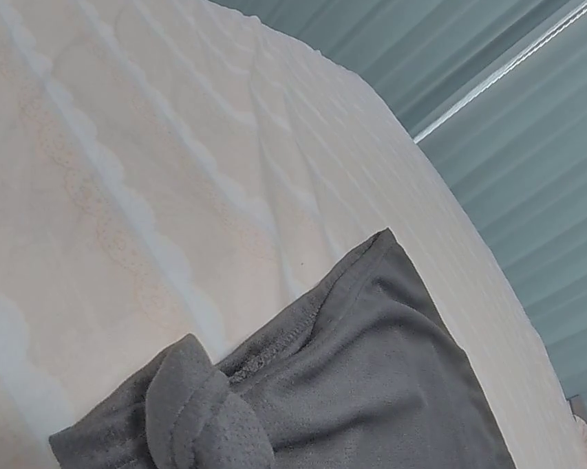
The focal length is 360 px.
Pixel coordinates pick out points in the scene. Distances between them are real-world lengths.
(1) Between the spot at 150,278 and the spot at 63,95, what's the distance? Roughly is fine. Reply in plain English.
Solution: I get 12 centimetres.
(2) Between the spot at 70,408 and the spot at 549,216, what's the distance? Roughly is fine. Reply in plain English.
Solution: I get 166 centimetres.
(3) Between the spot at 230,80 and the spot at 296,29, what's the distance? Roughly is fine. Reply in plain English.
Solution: I get 149 centimetres.
